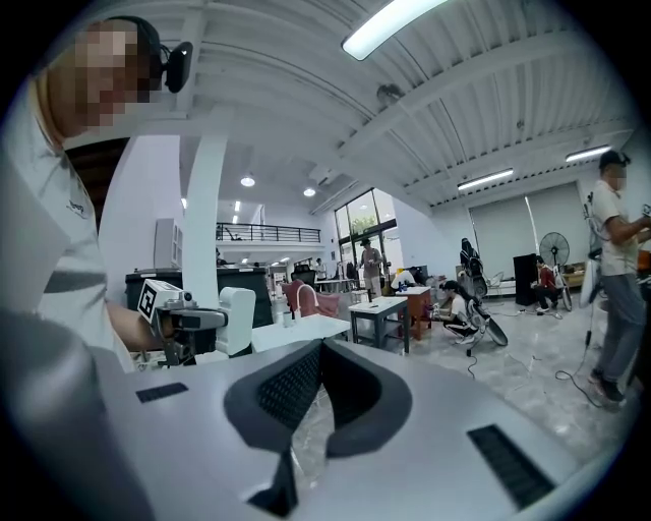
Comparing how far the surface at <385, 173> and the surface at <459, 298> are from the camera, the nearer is the surface at <459, 298>.
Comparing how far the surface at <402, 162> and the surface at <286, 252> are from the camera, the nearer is the surface at <402, 162>.
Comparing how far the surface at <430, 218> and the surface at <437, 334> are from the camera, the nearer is the surface at <437, 334>.
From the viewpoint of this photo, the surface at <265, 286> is 4.8 ft away.
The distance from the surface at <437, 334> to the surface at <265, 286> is 9.0 ft.
